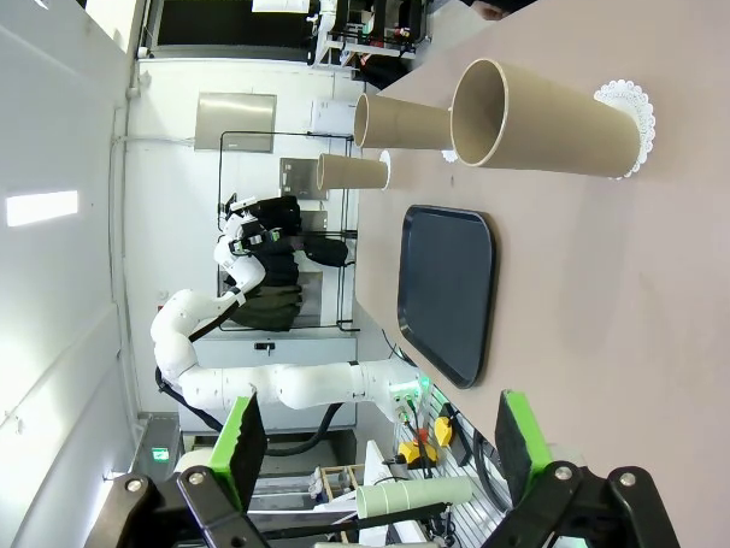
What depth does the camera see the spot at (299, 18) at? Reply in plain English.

Roughly 3.89 meters.

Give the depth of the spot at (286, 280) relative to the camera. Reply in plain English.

The camera is 4.29 meters from the spot at (286, 280).

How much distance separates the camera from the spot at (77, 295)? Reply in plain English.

About 2.96 meters.

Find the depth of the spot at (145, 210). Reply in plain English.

4.01 meters or so.

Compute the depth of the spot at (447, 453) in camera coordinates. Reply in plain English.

1.00 meters from the camera.

